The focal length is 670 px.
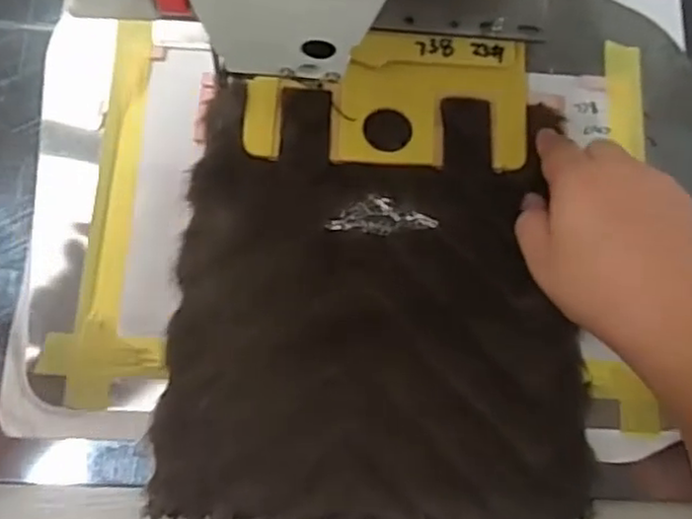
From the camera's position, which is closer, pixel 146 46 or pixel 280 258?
pixel 280 258

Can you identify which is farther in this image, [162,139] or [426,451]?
[162,139]

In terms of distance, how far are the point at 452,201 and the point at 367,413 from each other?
14.2 centimetres

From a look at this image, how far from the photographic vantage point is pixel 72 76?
449 mm

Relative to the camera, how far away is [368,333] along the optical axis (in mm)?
391

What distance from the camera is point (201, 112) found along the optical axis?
0.438 metres

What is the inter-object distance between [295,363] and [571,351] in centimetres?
16.2

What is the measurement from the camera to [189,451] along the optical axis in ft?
1.240

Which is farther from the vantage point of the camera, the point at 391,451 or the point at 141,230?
the point at 141,230

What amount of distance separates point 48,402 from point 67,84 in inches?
8.03

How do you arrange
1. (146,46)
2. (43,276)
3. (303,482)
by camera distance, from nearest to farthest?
(303,482) → (43,276) → (146,46)

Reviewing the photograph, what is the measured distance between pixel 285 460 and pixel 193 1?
0.800ft

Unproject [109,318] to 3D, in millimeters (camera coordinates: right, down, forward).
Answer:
(-142, 35, 409)

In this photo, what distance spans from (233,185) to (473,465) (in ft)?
0.725

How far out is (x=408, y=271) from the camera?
15.88 inches

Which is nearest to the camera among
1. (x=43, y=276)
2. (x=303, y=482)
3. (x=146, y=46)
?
(x=303, y=482)

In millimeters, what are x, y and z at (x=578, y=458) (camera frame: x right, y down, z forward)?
(134, 114, 375)

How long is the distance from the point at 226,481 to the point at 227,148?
20.1 cm

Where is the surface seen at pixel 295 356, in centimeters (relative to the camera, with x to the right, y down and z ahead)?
(-2.9, 5.6, 38.8)

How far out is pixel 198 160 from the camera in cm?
42.6

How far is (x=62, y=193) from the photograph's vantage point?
0.430 meters

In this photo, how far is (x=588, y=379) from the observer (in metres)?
0.400

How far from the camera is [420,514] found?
37.8 centimetres
